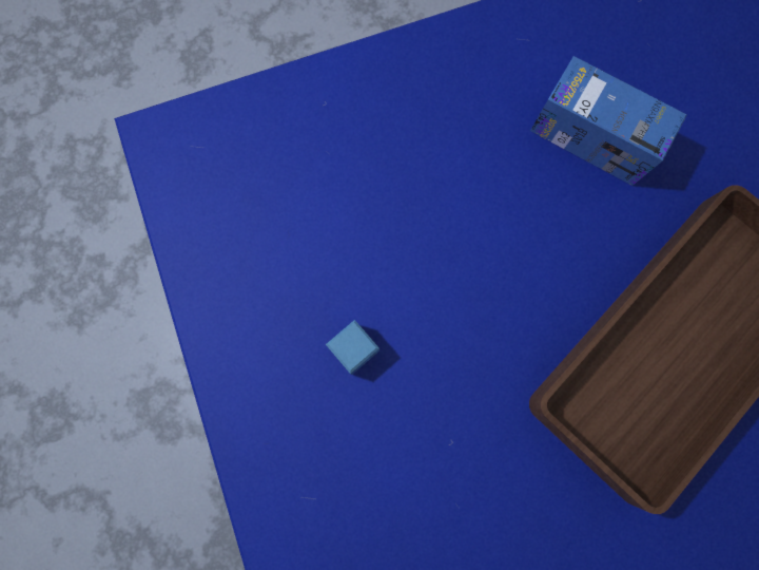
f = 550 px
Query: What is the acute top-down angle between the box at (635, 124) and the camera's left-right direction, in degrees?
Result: 31
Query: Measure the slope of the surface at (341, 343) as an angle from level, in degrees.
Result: 1
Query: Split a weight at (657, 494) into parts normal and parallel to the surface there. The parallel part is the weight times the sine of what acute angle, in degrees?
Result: 90
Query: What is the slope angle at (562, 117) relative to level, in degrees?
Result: 90
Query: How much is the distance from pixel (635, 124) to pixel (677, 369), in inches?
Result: 5.4
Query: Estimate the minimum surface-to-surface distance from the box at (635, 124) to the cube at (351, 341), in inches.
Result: 6.2
